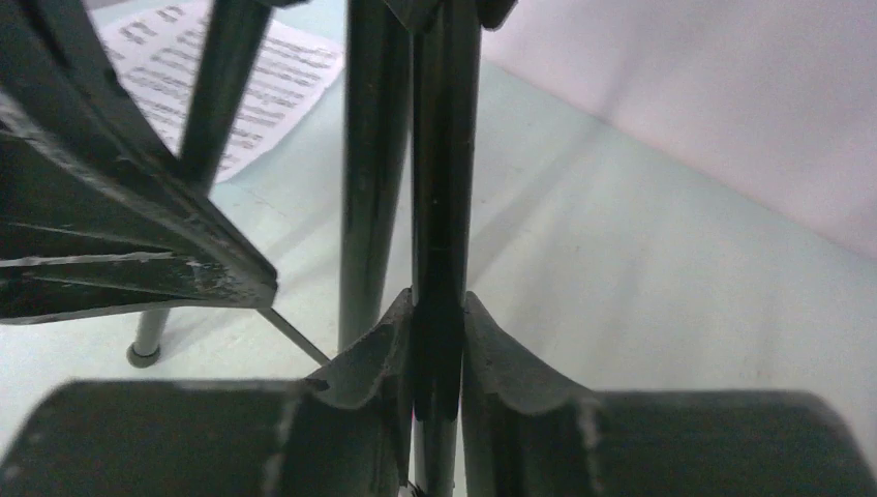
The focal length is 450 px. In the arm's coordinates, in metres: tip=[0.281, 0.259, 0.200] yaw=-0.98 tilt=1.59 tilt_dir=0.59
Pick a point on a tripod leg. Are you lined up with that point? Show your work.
Tripod leg: at (379, 52)
Spot straight below the gripper: (395, 457)
Gap right in the picture ≈ -0.024 m
Gap up in the picture ≈ 0.018 m
Picture right, in the arm's axes = (cos(yaw), sin(yaw)) = (cos(-0.98), sin(-0.98)) = (0.557, -0.830)
Picture up, in the arm's axes = (-sin(yaw), cos(yaw)) = (0.830, 0.557)
Move = gap right · picture right + gap up · picture up = -0.024 · (0.557, -0.830) + 0.018 · (0.830, 0.557) = (0.002, 0.030) m
Goal = tip + move = (0.281, 0.259) + (0.002, 0.030) = (0.283, 0.289) m
Length of the move = √(0.002² + 0.030²) = 0.030 m
Lined up (within 0.02 m)? 0.030 ≥ 0.02, so no
